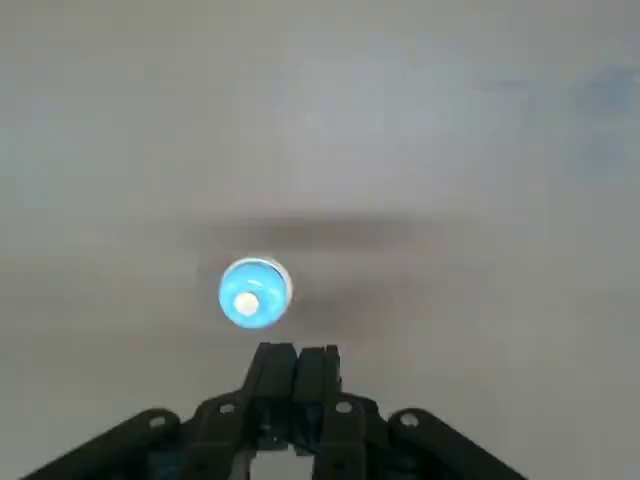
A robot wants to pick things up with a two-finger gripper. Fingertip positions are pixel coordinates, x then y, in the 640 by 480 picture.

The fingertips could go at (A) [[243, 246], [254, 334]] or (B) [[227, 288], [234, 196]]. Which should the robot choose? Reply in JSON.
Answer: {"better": "A", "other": "finger_hits_object"}

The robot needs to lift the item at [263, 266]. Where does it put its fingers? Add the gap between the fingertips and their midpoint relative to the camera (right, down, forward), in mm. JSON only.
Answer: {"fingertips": [[216, 265], [295, 315]], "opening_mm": 83, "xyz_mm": [-60, 42, 345]}

